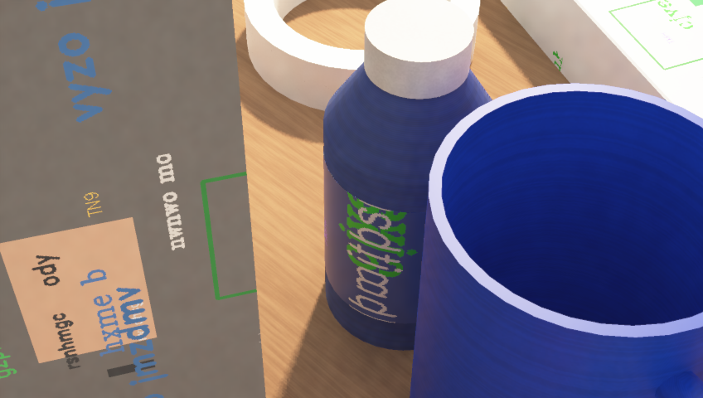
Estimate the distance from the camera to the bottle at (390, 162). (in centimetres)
About 30.2 cm
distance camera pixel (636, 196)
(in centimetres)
About 29.8 cm
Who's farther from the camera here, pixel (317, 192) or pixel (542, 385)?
Pixel (317, 192)
